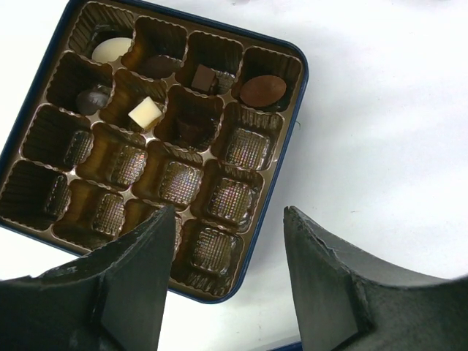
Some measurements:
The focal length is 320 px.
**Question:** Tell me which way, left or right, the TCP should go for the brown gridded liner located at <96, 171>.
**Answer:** Left.

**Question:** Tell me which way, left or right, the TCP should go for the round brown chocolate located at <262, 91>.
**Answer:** Right.

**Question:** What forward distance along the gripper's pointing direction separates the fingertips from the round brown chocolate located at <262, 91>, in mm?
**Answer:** Around 128mm.

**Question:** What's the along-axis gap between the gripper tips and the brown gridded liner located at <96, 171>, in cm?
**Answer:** Around 7.6cm.

